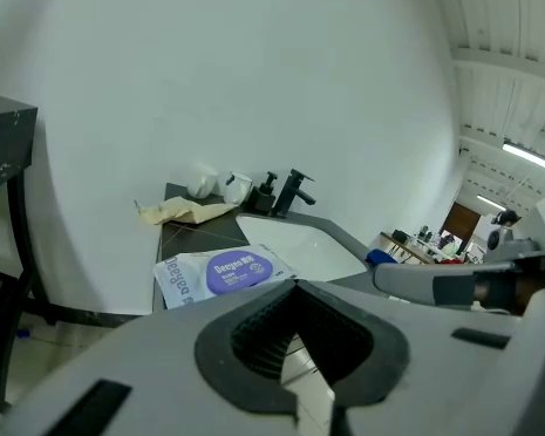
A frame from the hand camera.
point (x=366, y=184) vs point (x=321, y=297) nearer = point (x=321, y=297)
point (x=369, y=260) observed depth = 617 millimetres
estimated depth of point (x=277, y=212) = 672 millimetres
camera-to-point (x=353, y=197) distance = 954 millimetres
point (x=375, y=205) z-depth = 1146 millimetres
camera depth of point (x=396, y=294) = 107 millimetres
